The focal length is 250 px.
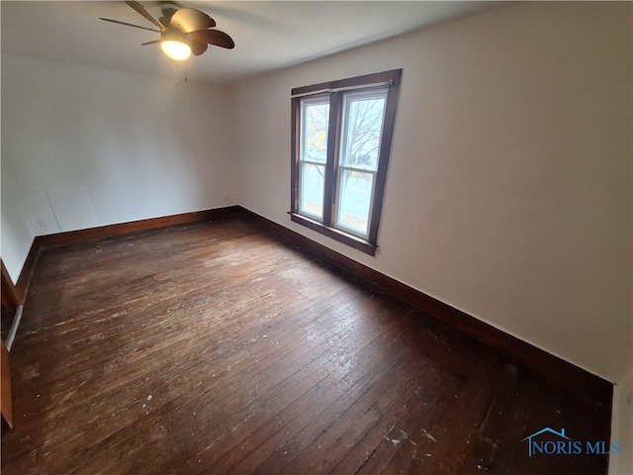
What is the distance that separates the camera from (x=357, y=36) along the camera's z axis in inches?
74.6

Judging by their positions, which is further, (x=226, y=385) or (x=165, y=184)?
(x=165, y=184)

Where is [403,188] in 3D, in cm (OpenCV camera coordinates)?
(76, -43, 215)

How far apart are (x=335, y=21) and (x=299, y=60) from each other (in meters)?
1.06

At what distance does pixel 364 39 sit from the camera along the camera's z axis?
6.40 ft

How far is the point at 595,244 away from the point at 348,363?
5.21 feet

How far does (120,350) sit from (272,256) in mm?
1699

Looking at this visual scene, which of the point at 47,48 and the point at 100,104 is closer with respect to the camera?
the point at 47,48

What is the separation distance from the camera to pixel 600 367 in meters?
1.45

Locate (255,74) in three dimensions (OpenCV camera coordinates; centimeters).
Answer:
(-80, -214, 324)

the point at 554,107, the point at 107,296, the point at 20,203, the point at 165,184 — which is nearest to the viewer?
the point at 554,107

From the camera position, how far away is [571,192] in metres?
1.39

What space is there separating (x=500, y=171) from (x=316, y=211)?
6.64 ft

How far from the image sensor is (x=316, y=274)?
8.95 feet

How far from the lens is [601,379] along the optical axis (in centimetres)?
145

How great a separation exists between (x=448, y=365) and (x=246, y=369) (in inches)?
53.6

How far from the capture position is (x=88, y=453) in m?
1.16

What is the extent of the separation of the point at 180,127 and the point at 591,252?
457 cm

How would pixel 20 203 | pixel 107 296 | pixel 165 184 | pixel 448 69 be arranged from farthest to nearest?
pixel 165 184 > pixel 20 203 > pixel 107 296 > pixel 448 69

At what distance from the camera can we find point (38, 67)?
2.64 m

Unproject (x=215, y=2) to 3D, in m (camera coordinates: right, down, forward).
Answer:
(-0.61, -1.41, 1.48)

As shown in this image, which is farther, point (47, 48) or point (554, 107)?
point (47, 48)

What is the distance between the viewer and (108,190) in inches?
132
